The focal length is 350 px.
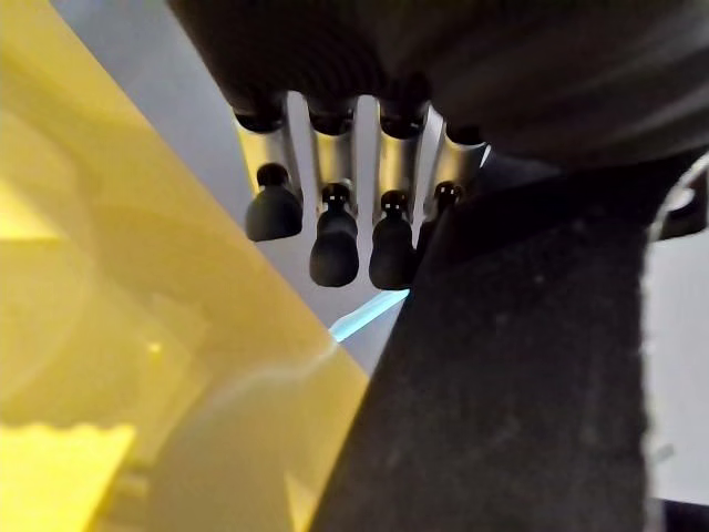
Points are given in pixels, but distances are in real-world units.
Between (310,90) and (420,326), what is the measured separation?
2.13 inches

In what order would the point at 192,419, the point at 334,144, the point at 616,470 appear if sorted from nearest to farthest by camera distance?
the point at 616,470, the point at 334,144, the point at 192,419

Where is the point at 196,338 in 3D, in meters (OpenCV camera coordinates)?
(-0.089, 0.028, 0.186)

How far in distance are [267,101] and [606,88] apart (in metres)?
0.07

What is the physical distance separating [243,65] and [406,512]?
0.10 meters

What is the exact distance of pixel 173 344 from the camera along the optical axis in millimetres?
174

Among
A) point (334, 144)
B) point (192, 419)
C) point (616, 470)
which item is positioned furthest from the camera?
point (192, 419)

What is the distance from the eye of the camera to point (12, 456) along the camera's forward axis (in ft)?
0.36

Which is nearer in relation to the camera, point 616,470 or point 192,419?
point 616,470

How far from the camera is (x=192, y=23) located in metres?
0.06

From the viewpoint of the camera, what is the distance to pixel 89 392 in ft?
0.44

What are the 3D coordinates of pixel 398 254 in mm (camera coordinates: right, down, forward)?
(12, -11, 118)

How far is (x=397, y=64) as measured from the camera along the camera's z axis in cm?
6.0

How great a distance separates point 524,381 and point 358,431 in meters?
0.04

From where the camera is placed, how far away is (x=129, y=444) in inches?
5.35

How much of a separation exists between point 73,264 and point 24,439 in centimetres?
7.3

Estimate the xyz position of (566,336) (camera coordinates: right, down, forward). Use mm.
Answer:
(44, 11, 75)

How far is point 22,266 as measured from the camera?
0.442ft

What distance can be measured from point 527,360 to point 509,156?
45 millimetres

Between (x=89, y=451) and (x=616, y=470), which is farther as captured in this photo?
(x=89, y=451)

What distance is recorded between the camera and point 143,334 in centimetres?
16.3

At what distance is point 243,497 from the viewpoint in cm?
16.2

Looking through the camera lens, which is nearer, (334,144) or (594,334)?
(594,334)
